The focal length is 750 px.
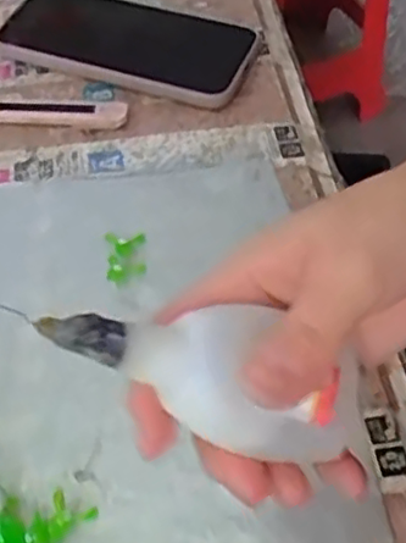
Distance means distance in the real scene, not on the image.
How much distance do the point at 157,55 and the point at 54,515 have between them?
0.962 feet

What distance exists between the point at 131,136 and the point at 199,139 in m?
0.041

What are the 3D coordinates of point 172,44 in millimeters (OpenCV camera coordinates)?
(-20, -146, 483)

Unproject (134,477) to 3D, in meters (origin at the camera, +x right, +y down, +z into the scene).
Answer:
(-0.028, 0.085, 0.310)

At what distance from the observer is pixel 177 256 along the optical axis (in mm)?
390

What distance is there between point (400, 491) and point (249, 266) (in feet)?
0.432

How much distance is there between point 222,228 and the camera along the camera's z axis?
15.66 inches

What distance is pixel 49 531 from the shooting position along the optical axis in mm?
292

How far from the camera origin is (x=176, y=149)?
0.435m

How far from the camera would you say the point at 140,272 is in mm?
377

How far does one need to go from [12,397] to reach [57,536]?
0.223 feet

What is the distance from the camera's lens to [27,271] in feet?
1.240

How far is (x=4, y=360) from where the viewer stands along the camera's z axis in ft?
1.130

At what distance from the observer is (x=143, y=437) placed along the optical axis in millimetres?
227

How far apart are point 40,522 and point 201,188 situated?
19.6cm

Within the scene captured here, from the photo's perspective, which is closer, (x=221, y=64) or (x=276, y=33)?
(x=221, y=64)

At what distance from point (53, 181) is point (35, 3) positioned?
0.536ft

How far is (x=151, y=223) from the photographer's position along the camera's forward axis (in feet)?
1.310

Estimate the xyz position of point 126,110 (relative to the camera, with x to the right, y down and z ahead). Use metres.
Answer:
(-0.046, -0.095, 0.444)
